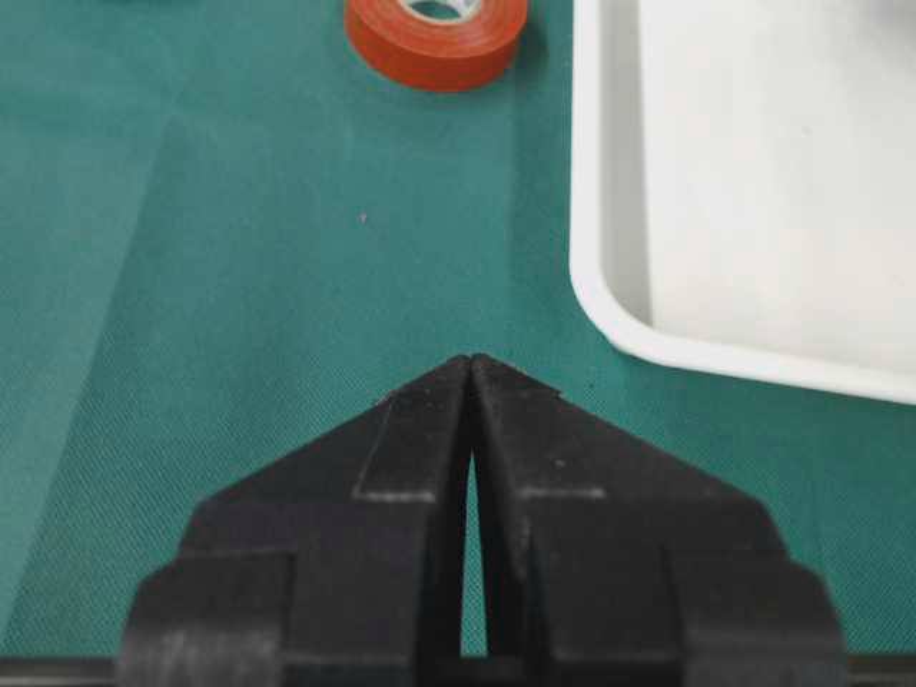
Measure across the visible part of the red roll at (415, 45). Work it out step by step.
Physical size ~ 6.3 cm
Edges: (352, 45), (515, 45)
Apparent size = 515 - 352 = 163 px
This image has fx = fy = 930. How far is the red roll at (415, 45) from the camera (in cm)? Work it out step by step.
Distance from the camera = focal length * physical size / apparent size = 930 * 6.3 / 163 = 35.9 cm
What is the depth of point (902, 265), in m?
0.362
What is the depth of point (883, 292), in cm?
35.3
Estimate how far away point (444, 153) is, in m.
0.349
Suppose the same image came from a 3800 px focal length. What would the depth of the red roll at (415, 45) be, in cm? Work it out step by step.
Distance from the camera = focal length * physical size / apparent size = 3800 * 6.3 / 163 = 146.9 cm
